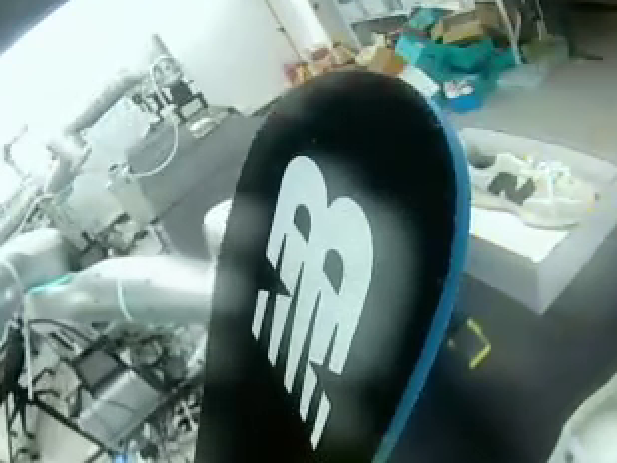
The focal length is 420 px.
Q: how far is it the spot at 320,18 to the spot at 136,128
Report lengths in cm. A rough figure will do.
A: About 251 cm apart.
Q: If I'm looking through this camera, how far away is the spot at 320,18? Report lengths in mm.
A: It's roughly 4733 mm from the lens.
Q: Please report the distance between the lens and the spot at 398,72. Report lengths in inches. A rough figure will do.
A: Around 131 in.
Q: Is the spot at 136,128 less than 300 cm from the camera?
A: no
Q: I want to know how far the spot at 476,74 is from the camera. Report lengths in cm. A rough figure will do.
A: Close to 294 cm.
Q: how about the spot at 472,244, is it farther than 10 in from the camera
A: yes
